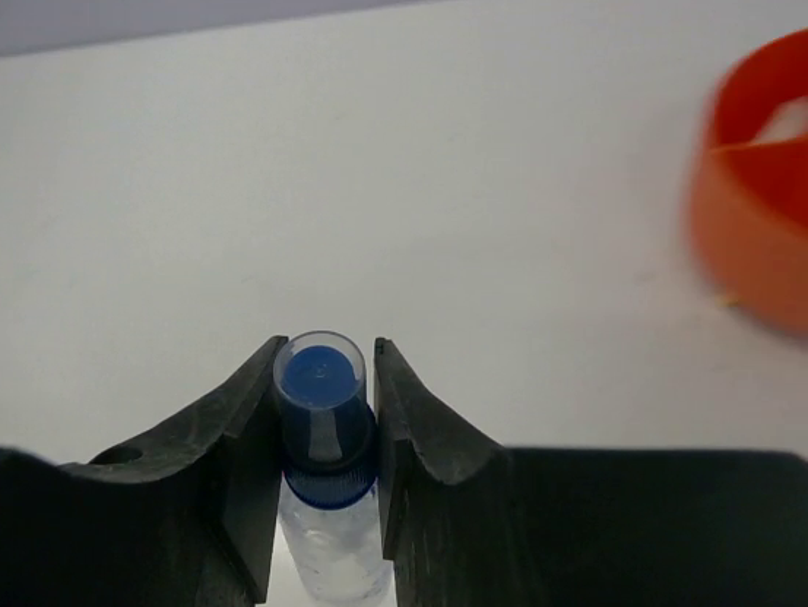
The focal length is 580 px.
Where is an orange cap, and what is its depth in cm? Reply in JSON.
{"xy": [747, 206], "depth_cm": 27.4}
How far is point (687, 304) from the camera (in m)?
0.330
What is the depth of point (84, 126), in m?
0.605
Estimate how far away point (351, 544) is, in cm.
14.3
